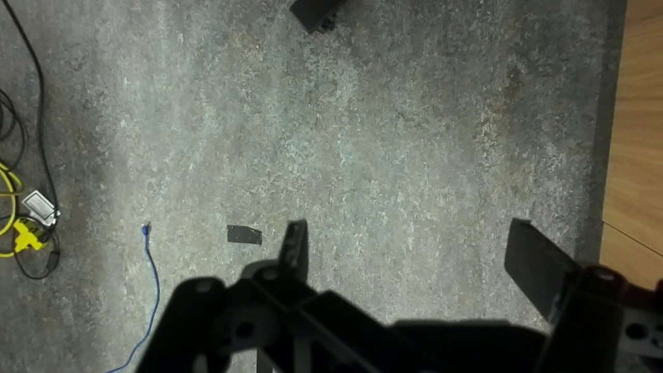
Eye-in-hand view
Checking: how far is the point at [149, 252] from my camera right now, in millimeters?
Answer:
It's about 1118 millimetres away.
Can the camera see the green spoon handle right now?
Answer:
no
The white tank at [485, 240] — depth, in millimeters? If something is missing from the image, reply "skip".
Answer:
skip
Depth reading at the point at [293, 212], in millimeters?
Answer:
Close to 1004 millimetres.
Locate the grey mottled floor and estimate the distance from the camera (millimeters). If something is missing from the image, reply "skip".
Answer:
[362, 156], 938 millimetres
